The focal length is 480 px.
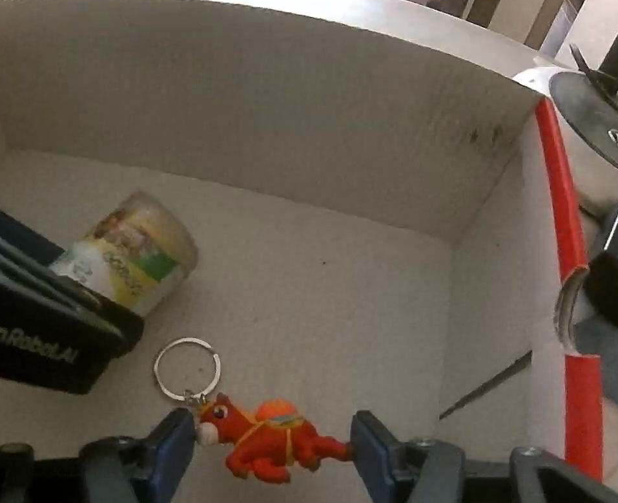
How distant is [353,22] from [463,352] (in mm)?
303

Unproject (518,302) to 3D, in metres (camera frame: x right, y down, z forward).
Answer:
(0.079, 0.017, 0.170)

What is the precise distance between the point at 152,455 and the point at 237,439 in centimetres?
4.8

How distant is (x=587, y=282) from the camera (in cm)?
26.0

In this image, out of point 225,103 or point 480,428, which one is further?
point 225,103

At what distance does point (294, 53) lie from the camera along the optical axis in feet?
0.643

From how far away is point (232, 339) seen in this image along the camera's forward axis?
0.684 feet

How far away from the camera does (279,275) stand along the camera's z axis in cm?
23.1

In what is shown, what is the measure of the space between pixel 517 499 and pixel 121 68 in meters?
0.230

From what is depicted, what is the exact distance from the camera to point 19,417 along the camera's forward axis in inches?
6.75

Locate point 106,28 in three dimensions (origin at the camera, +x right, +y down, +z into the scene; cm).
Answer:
(-9.1, -10.6, 19.3)

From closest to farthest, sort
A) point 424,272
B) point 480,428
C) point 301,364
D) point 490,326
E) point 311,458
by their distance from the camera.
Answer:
point 311,458 → point 480,428 → point 490,326 → point 301,364 → point 424,272

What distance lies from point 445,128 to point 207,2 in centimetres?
11.7

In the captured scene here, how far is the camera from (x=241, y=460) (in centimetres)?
12.9

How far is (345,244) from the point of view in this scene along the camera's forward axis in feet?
0.810

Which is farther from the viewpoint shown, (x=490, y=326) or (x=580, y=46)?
(x=580, y=46)

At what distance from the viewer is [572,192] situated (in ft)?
0.491

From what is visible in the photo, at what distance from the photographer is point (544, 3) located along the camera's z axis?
1624 mm

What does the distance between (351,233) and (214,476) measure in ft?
0.452

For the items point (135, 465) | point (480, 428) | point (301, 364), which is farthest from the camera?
point (301, 364)

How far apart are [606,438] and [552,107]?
171 mm

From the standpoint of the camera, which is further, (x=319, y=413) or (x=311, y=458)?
(x=319, y=413)

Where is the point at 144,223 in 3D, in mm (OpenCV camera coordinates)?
(-65, -12, 184)
